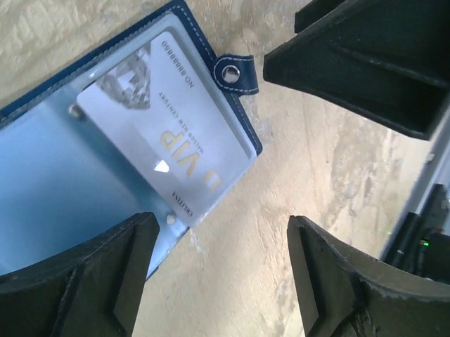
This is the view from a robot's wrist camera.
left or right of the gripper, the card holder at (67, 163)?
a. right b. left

b. left

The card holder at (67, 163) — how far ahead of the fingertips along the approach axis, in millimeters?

8 millimeters

